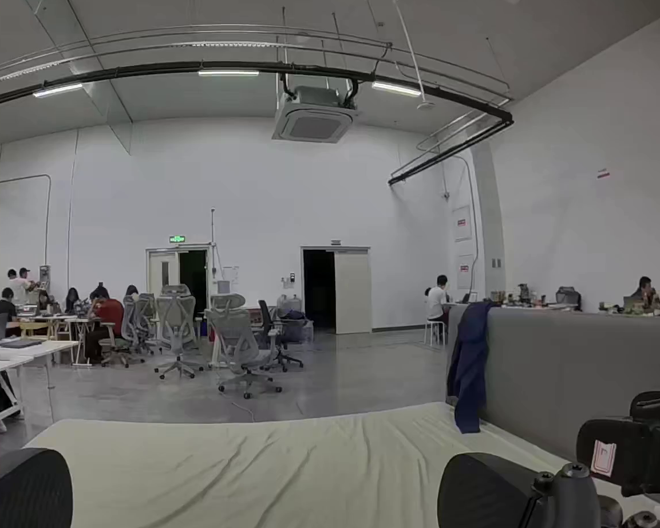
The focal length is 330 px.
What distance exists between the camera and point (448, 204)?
887.4 cm

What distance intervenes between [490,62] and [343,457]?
7037 mm

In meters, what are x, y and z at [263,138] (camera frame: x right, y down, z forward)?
(-1.522, -3.108, 7.588)

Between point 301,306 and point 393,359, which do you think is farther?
point 301,306

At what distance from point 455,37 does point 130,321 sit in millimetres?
7199

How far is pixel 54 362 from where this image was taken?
367.1 cm

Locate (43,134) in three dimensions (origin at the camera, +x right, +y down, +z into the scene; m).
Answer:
(-7.188, -3.708, 5.808)

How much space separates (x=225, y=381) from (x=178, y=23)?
207.75 inches

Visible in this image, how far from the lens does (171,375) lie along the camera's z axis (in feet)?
12.07

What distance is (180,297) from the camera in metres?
3.69

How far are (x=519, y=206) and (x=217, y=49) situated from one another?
7.32 meters

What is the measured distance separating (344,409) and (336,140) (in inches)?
147.30

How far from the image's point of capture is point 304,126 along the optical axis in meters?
4.28

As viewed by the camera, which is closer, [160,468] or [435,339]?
[160,468]

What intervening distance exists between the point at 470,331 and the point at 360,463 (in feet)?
2.47

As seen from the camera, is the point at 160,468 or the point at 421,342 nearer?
the point at 160,468

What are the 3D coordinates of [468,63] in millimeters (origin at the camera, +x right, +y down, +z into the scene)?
(2891, -3880, 5411)

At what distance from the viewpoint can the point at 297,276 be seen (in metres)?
7.54

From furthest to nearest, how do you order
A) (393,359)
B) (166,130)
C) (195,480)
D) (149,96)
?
(166,130) → (149,96) → (393,359) → (195,480)

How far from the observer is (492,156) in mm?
8037

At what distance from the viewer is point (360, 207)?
8178 millimetres

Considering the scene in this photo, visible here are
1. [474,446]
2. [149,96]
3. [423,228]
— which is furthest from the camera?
[423,228]

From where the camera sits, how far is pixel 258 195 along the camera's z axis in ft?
24.38
